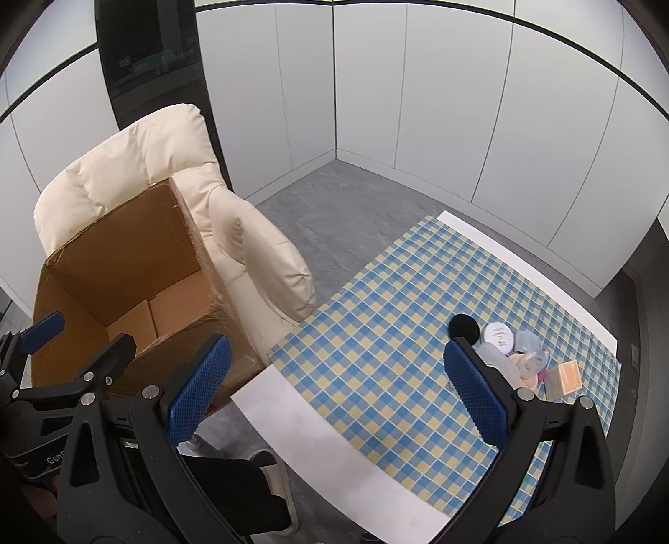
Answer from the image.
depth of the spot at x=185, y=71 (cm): 61.4
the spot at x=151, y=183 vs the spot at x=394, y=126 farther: spot at x=394, y=126
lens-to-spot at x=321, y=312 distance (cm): 38.2
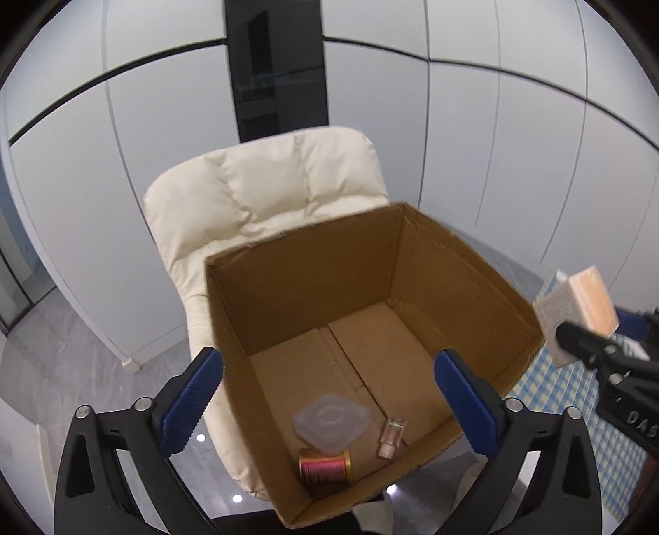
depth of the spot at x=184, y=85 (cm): 47.4
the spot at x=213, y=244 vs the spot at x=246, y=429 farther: spot at x=213, y=244
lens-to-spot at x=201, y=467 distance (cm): 56.6
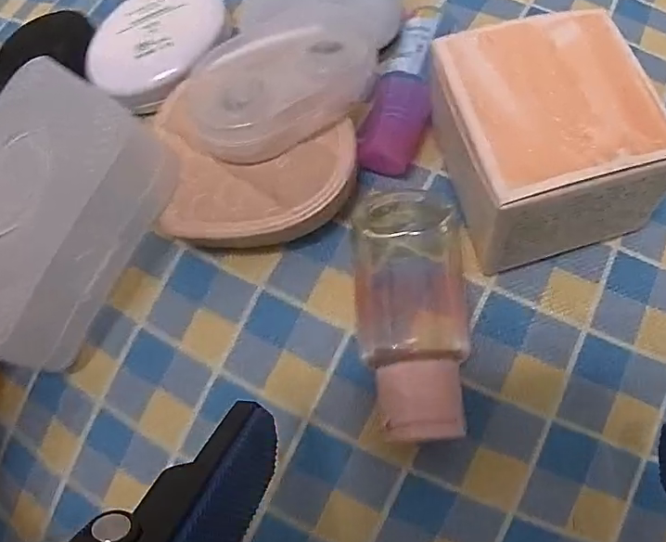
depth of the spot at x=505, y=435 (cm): 14.0
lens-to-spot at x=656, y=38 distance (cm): 17.4
